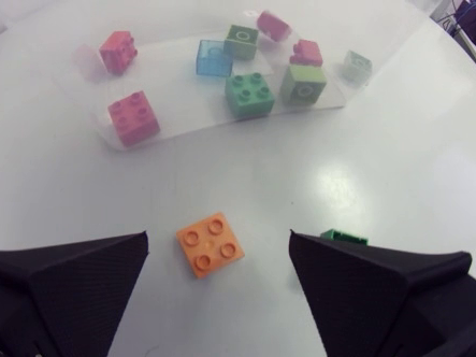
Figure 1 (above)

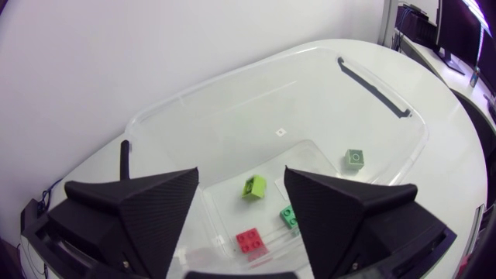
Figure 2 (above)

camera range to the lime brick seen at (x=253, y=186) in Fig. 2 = 25 centimetres.
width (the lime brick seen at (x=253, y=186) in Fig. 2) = 3 centimetres.
